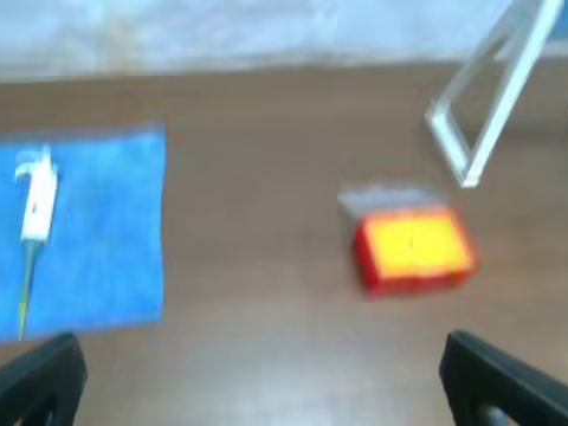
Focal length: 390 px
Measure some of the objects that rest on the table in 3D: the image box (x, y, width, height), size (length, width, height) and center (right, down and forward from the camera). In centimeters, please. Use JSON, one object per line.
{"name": "red and yellow box", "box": [354, 207, 123, 88], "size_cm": [12.8, 9.5, 5.9], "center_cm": [15.3, 5.2, 49.4]}

